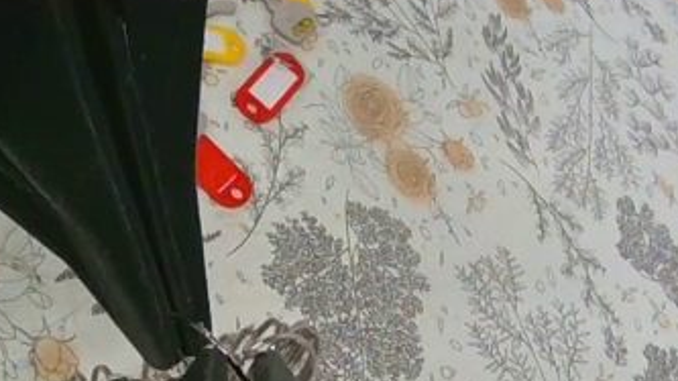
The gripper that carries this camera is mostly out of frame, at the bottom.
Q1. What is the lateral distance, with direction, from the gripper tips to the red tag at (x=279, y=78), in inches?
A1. 0.7 in right.

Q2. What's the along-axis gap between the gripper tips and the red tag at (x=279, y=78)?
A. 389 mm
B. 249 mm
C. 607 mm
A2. B. 249 mm

